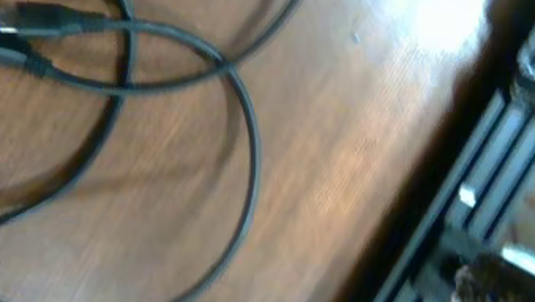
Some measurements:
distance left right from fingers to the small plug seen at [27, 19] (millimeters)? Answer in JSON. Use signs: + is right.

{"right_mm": -90}

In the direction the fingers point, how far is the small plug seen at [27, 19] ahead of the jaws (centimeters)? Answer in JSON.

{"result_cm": 14.9}

